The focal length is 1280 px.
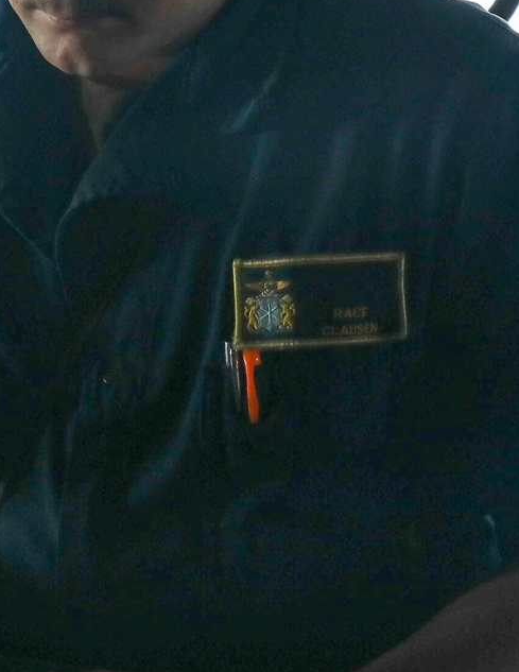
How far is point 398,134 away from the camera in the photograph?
96 cm

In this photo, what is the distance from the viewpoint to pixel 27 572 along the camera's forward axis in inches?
37.9

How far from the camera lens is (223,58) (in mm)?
1007

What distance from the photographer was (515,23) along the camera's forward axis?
2.61 metres

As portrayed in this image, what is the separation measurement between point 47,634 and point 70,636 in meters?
0.02

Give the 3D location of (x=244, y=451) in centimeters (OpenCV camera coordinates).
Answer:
(-1, 8, 94)

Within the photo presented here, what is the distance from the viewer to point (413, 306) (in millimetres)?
949

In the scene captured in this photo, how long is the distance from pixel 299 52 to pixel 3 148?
248 mm

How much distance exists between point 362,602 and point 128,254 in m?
0.31

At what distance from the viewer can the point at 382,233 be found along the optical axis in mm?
962

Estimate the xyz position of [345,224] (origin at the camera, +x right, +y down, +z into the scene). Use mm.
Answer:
(64, -84, 964)

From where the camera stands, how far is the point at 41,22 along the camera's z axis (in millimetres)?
923

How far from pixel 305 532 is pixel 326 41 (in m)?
0.38

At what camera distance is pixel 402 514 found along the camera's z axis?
947 mm

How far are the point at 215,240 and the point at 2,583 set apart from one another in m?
0.31

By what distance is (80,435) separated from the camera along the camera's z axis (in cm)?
95

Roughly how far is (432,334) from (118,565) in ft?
0.93

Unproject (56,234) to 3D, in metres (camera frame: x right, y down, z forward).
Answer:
(-0.16, -0.08, 0.98)
